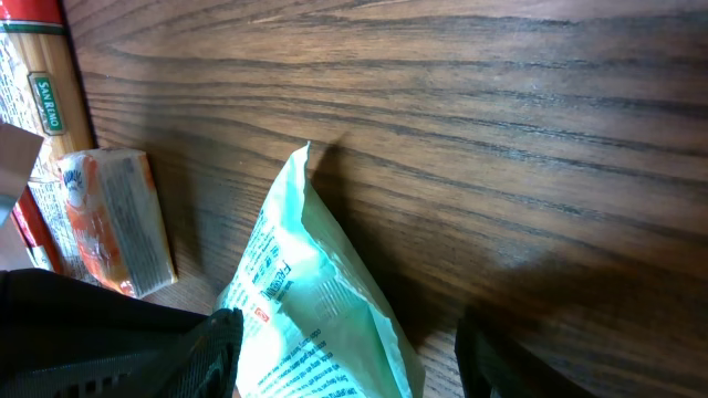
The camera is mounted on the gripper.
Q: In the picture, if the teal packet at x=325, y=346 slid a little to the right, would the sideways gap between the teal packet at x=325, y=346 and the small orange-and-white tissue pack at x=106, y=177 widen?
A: Yes.
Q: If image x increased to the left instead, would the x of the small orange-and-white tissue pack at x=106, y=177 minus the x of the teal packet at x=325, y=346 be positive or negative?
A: Positive.
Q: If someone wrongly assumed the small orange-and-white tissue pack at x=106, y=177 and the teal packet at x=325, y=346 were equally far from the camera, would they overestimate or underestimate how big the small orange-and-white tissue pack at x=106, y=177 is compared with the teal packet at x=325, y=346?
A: Underestimate.
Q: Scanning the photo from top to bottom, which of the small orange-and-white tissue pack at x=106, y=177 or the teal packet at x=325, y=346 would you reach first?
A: The small orange-and-white tissue pack.
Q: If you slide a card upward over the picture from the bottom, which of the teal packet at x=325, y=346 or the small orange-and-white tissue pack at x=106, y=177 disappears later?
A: The small orange-and-white tissue pack.
